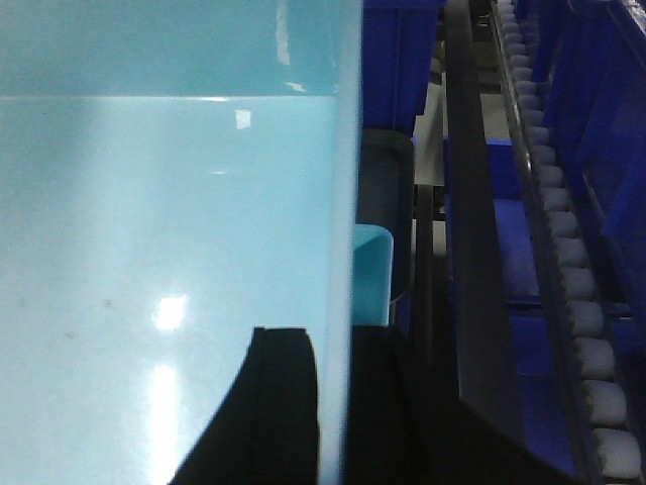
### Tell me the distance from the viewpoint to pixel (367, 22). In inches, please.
It's about 18.2 in away.

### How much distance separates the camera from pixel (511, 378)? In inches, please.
Somewhere near 13.7 in.

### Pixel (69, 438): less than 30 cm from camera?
yes

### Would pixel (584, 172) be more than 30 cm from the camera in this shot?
yes

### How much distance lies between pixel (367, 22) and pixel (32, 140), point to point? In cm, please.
Approximately 32.8 cm.

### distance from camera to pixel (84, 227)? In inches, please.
It's 8.4 in away.

